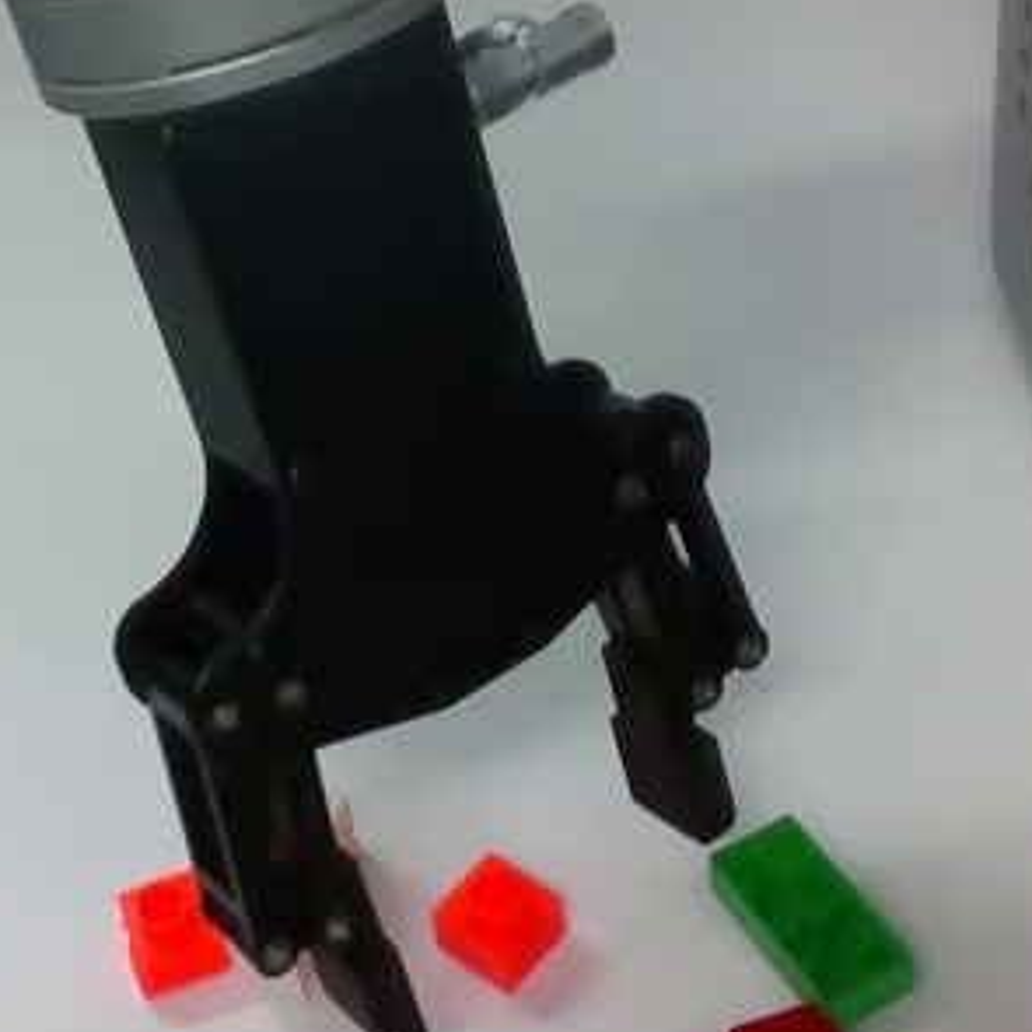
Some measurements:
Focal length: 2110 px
What depth does the camera see the small red block at?
A) 44 inches B) 24 inches C) 13 inches
C

Before the grasp: does the small red block fit within a 1.4 inches grip aperture?
A) No B) Yes
B

